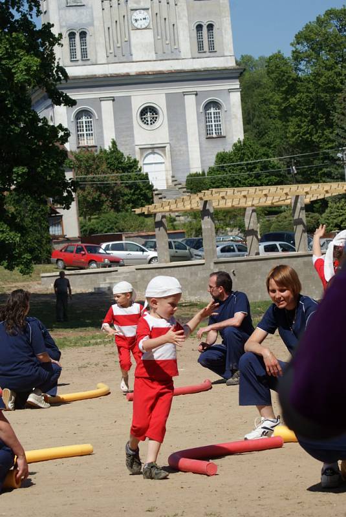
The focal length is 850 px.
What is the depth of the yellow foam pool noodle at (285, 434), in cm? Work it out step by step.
Opposite edges: (275, 427), (297, 442)
Physical size ≈ 24.1 cm
Apparent size = sqrt((297 - 275)^2 + (442 - 427)^2) = 27 px
Distance from the camera = focal length * physical size / apparent size = 850 * 24.1 / 27 = 758.7 cm
